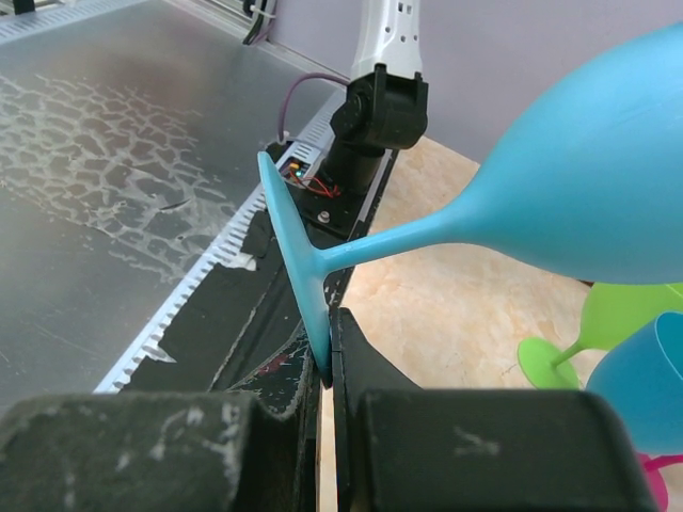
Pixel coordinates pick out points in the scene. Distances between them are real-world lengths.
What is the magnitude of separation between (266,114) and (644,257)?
0.541 metres

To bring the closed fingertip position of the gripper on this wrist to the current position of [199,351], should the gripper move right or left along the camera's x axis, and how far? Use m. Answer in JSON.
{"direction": "left", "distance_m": 0.106}

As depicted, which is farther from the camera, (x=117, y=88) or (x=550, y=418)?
(x=117, y=88)

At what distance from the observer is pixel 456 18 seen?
25.44 inches

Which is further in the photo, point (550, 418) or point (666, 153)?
point (666, 153)

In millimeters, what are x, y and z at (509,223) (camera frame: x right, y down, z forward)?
(48, -10, 120)

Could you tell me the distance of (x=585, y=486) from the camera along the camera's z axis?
0.098ft

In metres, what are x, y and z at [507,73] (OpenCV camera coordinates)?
(0.271, -0.305, 0.676)

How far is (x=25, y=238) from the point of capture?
1.083ft

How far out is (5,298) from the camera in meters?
0.296

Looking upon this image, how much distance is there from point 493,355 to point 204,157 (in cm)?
38.3

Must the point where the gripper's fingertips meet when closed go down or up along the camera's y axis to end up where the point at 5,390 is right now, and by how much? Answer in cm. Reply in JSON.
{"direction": "down", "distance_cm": 6.3}

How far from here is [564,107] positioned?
0.112 metres

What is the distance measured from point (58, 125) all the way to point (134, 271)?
20.3 centimetres

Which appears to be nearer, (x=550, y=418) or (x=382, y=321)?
(x=550, y=418)

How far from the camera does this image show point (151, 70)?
1.796ft

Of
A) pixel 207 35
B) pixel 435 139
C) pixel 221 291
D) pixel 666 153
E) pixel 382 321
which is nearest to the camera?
pixel 666 153

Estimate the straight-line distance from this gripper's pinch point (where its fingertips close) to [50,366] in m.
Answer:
0.237

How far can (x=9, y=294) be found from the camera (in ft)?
0.977

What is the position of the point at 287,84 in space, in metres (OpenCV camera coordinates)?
(-0.085, -0.277, 0.660)

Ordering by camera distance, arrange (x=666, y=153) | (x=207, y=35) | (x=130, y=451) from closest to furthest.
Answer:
(x=130, y=451) < (x=666, y=153) < (x=207, y=35)

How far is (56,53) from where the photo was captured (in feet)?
1.639

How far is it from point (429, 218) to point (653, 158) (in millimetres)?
57

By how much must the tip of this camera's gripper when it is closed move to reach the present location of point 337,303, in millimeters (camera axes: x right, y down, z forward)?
(0, 23, 260)

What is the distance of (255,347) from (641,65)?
0.304m

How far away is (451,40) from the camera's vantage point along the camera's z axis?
2.190 feet

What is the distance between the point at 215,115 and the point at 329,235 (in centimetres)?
22.7
